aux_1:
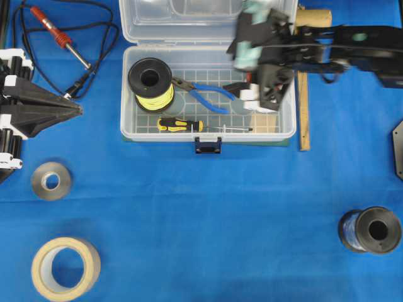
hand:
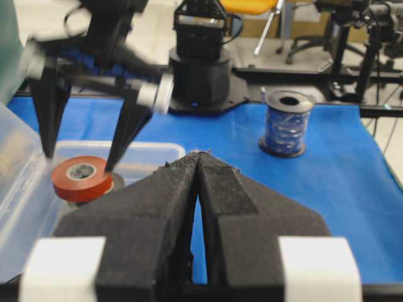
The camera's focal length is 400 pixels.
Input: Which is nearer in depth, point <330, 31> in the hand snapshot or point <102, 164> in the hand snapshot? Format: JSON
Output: {"estimate": "point <102, 164> in the hand snapshot"}
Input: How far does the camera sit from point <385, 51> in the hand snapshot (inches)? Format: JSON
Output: {"estimate_in": 31.1}
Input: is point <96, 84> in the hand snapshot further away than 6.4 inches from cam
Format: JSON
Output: {"estimate": true}
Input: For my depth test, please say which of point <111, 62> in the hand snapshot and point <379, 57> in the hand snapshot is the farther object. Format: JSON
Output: {"estimate": "point <379, 57> in the hand snapshot"}
